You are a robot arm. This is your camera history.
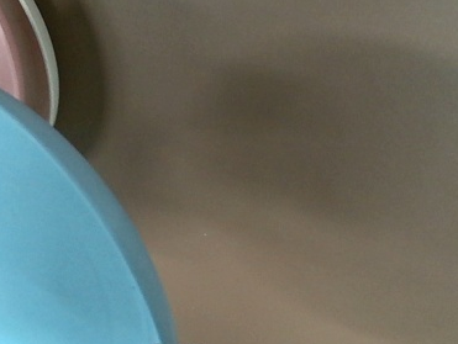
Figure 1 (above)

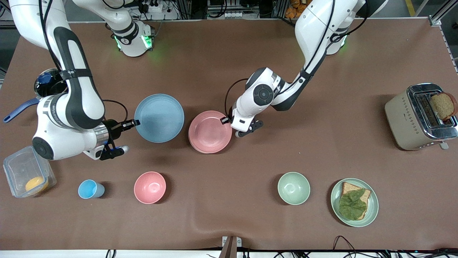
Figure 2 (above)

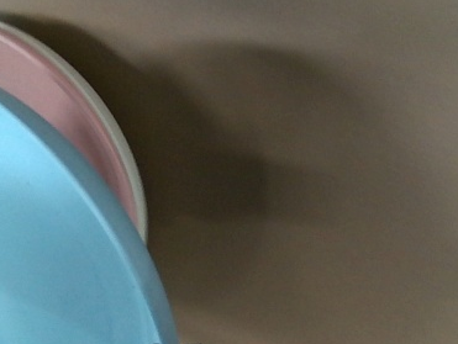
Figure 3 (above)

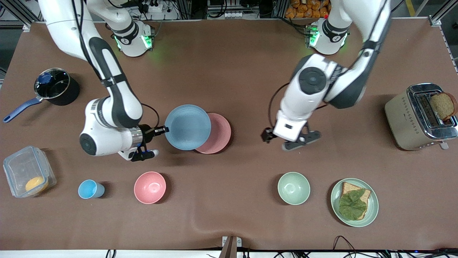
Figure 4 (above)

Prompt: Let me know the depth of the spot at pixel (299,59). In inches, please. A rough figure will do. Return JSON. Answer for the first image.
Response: {"estimate_in": 11}

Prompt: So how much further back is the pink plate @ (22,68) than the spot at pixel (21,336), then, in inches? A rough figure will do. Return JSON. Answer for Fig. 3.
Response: {"estimate_in": 2}

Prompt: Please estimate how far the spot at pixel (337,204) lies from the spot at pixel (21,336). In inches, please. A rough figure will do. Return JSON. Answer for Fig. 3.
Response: {"estimate_in": 6}

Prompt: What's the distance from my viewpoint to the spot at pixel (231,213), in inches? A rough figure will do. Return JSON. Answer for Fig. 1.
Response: {"estimate_in": 14}

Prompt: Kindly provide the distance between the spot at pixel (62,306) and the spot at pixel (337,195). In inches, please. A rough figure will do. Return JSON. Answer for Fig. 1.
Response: {"estimate_in": 8}

